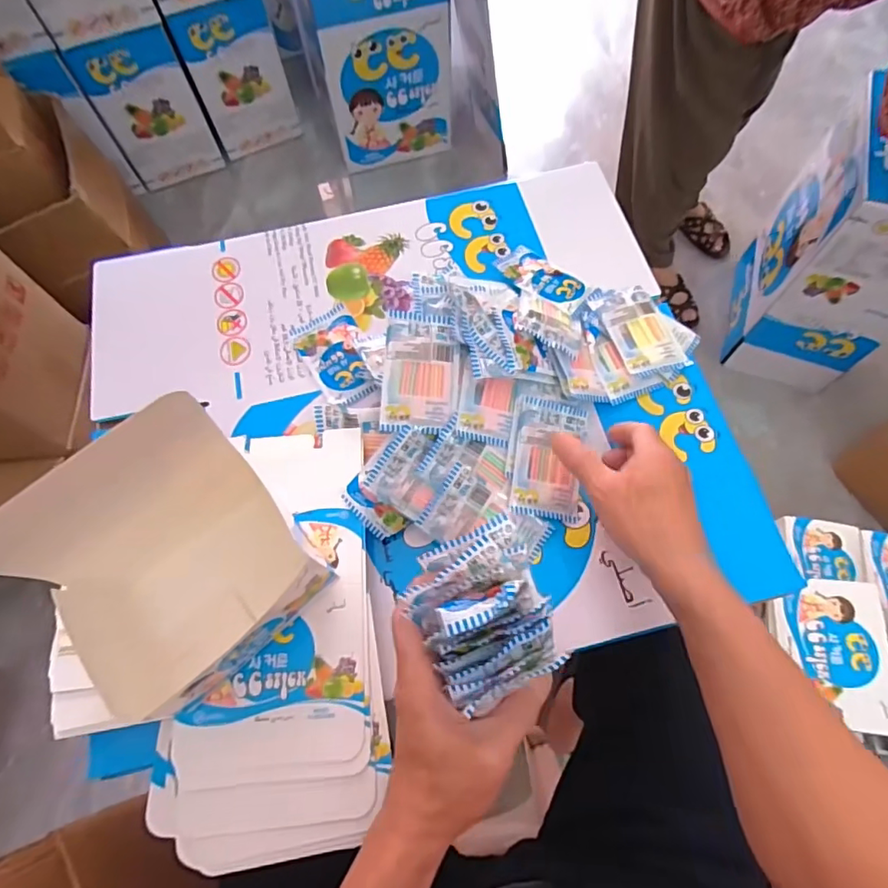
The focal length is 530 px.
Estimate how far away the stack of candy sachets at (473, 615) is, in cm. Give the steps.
Endpoints: (456, 538), (528, 682)
True span ≈ 9.6 cm
Apparent span = sqrt((528 - 456)^2 + (682 - 538)^2) = 161 px
Distance = focal length * true span / apparent span = 530 * 9.6 / 161 = 31.6 cm
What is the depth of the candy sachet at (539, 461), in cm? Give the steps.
Endpoints: (550, 398), (538, 517)
True span ≈ 10.6 cm
Apparent span = sqrt((550 - 538)^2 + (517 - 398)^2) = 120 px
Distance = focal length * true span / apparent span = 530 * 10.6 / 120 = 46.8 cm
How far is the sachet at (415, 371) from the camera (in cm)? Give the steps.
Endpoints: (421, 312), (422, 428)
True span ≈ 10.1 cm
Apparent span = sqrt((422 - 421)^2 + (428 - 312)^2) = 116 px
Distance = focal length * true span / apparent span = 530 * 10.1 / 116 = 46.1 cm
